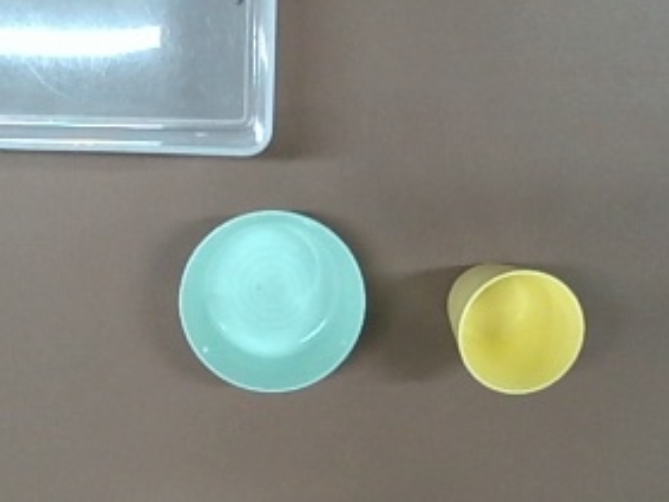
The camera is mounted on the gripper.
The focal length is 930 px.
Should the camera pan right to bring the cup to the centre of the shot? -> yes
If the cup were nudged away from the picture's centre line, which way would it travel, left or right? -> right
